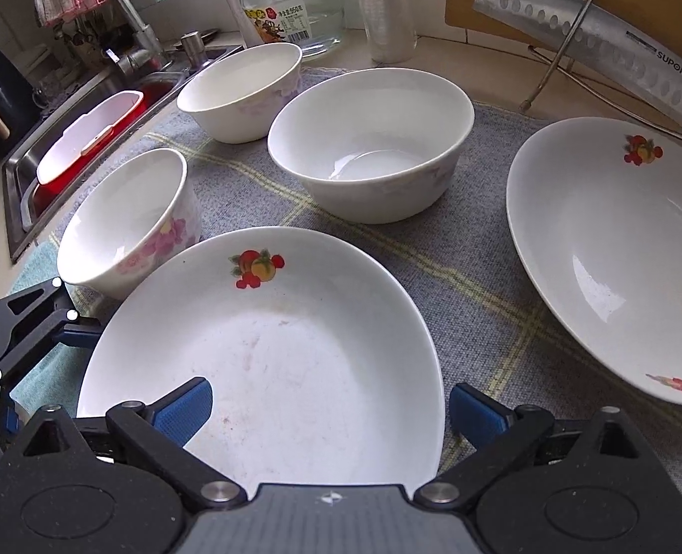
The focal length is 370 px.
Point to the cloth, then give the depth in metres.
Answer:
(484, 305), 0.172 metres

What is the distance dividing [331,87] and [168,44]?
2.211 feet

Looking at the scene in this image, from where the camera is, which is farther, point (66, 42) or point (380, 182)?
point (66, 42)

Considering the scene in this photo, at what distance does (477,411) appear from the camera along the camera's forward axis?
0.106m

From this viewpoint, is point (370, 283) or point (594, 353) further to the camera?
point (370, 283)

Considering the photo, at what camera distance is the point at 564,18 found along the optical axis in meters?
0.166

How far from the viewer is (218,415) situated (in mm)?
165

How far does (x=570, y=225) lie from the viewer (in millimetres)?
180

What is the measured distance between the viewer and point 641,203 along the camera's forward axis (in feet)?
0.571

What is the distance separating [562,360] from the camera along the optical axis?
5.80 inches

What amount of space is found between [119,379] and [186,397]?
9.7 cm

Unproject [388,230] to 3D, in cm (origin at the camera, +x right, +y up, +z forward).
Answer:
(2.6, 2.6, 20.8)

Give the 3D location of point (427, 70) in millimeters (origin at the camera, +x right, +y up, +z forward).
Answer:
(80, 194, 305)

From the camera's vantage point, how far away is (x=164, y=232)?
0.605 feet

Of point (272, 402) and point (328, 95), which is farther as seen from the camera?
point (328, 95)

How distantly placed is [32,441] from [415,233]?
0.194 metres

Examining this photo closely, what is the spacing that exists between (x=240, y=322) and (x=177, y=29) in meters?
0.748

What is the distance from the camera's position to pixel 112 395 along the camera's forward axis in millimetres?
167
